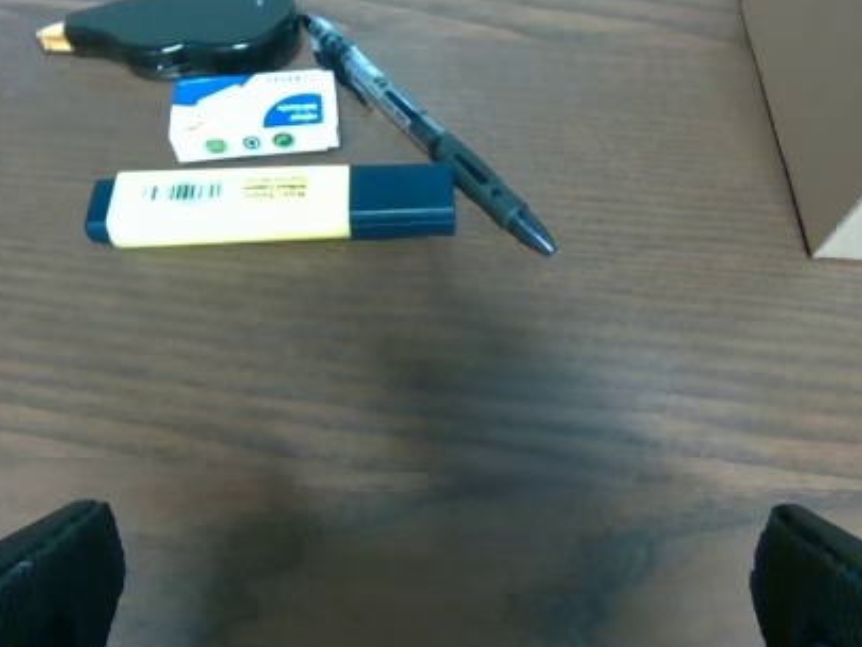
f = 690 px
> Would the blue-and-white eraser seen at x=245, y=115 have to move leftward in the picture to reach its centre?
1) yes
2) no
2)
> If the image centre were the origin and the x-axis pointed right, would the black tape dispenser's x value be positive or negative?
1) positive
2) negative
2)
